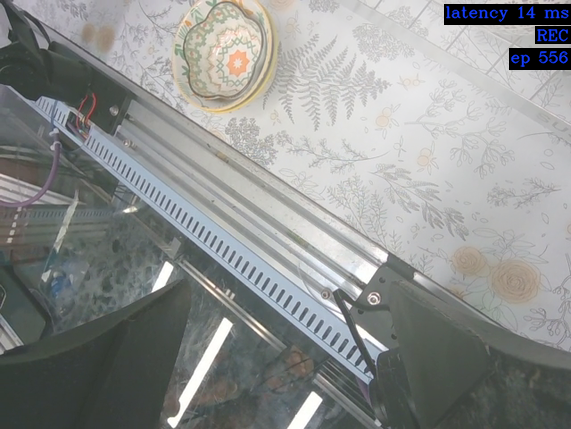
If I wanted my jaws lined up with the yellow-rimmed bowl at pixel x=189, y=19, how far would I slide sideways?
That's 0.106 metres left.
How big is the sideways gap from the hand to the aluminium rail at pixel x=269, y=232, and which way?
For the aluminium rail at pixel x=269, y=232: 0.023 metres left.
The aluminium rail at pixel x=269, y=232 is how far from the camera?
Somewhere near 0.415 metres.
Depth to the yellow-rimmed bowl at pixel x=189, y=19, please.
Roughly 0.371 metres.
